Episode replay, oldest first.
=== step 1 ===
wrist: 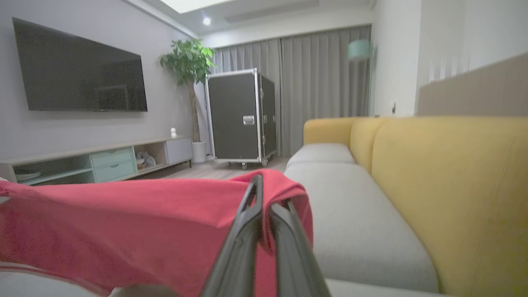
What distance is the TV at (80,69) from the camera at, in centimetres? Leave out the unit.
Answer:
186
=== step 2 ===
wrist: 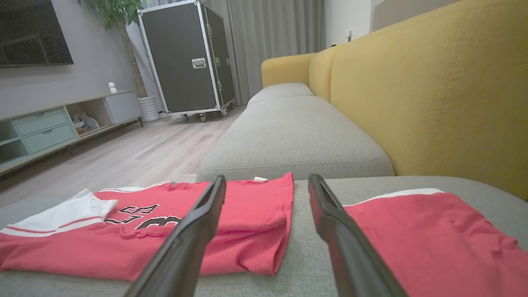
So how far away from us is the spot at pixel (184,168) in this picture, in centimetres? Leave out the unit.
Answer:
139
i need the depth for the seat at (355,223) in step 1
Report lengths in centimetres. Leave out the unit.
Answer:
64
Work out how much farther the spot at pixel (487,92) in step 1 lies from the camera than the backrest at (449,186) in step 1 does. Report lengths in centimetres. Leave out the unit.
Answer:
26
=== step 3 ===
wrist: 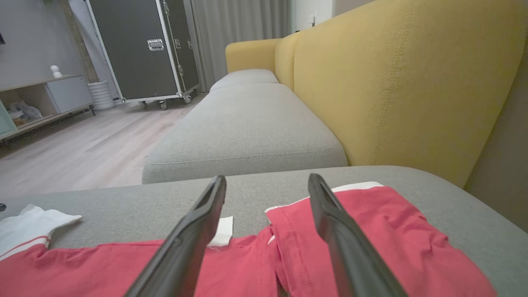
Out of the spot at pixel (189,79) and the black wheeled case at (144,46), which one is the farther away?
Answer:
spot at pixel (189,79)
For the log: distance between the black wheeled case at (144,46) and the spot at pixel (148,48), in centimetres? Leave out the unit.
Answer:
4
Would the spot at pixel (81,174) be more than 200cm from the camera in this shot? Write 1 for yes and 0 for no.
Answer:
0
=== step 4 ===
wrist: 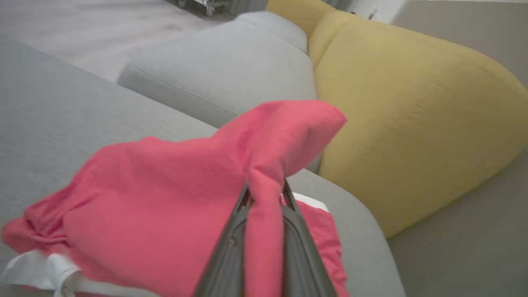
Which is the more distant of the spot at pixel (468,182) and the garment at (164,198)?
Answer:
spot at pixel (468,182)
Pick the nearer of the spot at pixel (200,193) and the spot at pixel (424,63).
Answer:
spot at pixel (200,193)
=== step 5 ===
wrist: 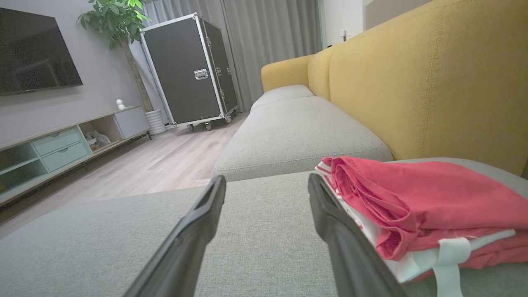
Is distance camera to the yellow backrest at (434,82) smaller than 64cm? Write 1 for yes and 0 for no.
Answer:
1
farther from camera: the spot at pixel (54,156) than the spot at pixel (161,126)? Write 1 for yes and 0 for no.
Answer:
0
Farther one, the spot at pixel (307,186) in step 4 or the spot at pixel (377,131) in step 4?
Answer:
spot at pixel (377,131) in step 4
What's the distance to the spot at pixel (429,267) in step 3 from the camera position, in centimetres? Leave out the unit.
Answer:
16
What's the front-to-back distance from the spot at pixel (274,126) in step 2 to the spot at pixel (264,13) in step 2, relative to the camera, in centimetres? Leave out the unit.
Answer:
224
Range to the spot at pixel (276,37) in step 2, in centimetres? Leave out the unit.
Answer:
310
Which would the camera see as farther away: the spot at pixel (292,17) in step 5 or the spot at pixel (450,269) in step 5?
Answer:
spot at pixel (292,17) in step 5
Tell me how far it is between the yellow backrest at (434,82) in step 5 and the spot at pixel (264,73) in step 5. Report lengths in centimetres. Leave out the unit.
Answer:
244
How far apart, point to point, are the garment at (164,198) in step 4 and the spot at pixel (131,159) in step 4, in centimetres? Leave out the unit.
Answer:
4
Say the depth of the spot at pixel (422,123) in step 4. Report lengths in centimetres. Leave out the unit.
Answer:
39
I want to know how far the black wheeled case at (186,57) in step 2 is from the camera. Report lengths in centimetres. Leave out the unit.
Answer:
231
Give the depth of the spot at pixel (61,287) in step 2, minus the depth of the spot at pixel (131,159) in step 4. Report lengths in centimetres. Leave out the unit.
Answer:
7
